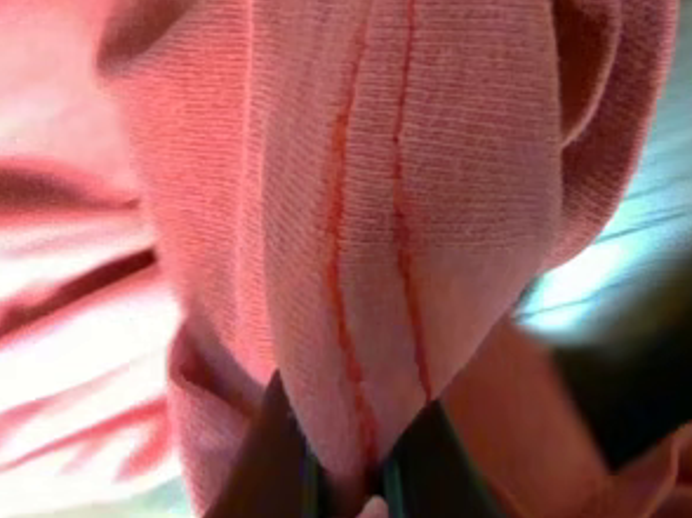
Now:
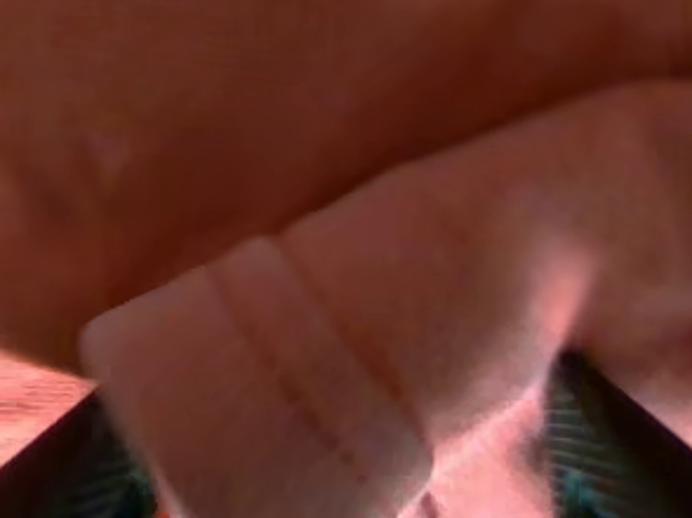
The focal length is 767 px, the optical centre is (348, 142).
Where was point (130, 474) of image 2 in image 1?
on the gripper
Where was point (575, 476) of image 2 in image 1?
on the gripper
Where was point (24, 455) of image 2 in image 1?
on the gripper
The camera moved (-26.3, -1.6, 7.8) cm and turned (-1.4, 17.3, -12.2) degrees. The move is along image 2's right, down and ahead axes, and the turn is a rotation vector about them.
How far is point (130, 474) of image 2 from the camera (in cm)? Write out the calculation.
In image 1: it moves with the camera, so can't triangulate
Estimated depth ~ 8.1 cm
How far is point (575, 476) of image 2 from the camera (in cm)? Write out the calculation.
In image 1: it moves with the camera, so can't triangulate
Estimated depth ~ 8.3 cm
